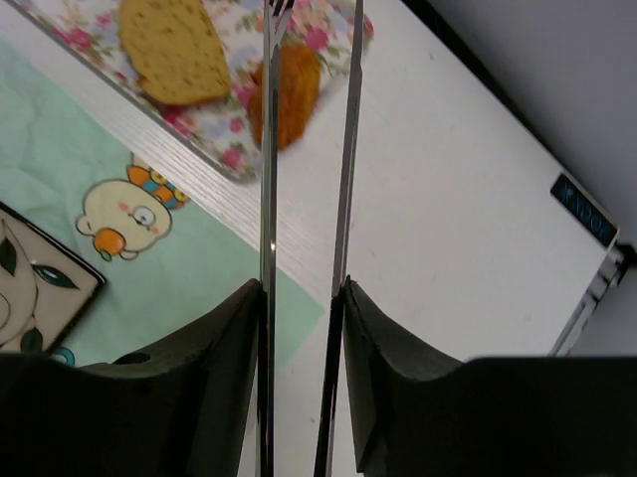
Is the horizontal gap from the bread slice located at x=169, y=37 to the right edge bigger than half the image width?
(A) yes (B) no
A
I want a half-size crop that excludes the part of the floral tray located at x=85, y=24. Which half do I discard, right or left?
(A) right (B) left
B
